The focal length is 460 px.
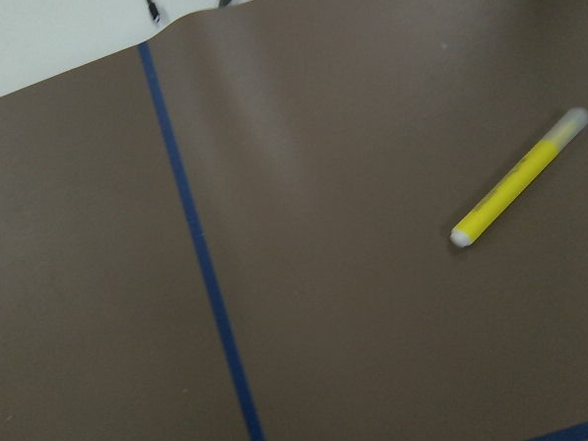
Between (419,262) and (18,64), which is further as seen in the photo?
(18,64)

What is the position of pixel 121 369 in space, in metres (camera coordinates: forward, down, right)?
(0.358, 0.117, -0.135)

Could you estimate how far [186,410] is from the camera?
1.130ft

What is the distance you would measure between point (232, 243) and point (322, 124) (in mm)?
118

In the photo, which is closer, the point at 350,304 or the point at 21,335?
the point at 350,304

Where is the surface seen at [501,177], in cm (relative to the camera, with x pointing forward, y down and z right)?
(33.2, -3.1, 15.1)

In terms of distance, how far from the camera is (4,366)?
37.5cm

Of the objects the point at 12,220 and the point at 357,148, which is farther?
the point at 12,220

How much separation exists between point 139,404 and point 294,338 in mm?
131

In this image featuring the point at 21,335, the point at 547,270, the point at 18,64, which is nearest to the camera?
the point at 547,270

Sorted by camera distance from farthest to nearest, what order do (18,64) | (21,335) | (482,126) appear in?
(18,64)
(21,335)
(482,126)

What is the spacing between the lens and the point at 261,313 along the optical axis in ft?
1.135

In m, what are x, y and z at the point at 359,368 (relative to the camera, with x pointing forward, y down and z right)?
(0.328, 0.106, 0.046)

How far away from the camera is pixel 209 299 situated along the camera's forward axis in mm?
354

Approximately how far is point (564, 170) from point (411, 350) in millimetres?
169

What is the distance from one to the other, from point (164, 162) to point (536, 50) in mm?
303

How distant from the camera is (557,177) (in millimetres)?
326

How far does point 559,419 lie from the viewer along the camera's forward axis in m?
0.302

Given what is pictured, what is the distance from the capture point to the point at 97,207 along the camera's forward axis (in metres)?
0.383

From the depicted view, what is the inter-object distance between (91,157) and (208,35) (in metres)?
0.144

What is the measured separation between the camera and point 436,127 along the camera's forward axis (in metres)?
0.346

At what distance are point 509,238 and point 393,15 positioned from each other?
197mm

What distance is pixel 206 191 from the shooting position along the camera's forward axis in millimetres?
369
